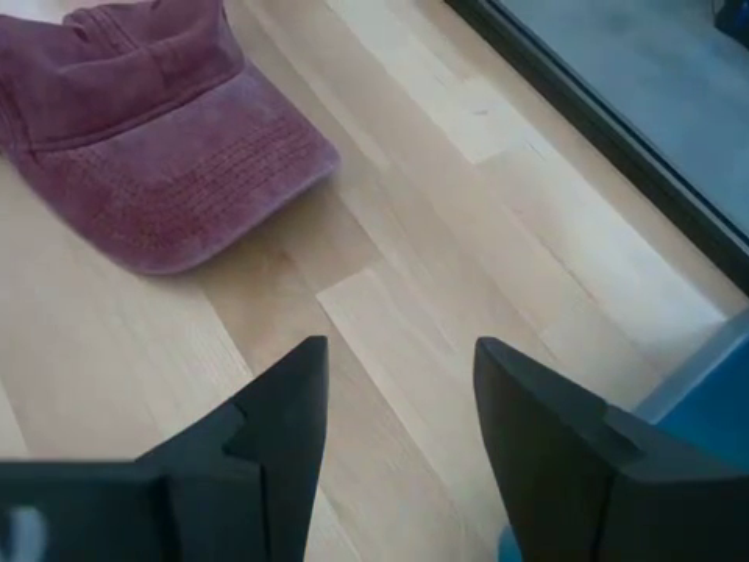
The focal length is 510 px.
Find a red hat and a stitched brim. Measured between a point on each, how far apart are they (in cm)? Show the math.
Red hat: at (142, 125), depth: about 24.0 cm
Stitched brim: at (163, 189), depth: about 23.5 cm
Difference across the image: about 3.4 cm
Depth difference = 24.0 - 23.5 = 0.5 cm
Total distance = sqrt(difference across the image^2 + depth difference^2) = sqrt(3.4^2 + 0.5^2) = 3.4 cm
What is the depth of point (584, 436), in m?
0.065
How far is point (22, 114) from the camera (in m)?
0.239
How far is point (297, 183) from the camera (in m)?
0.249
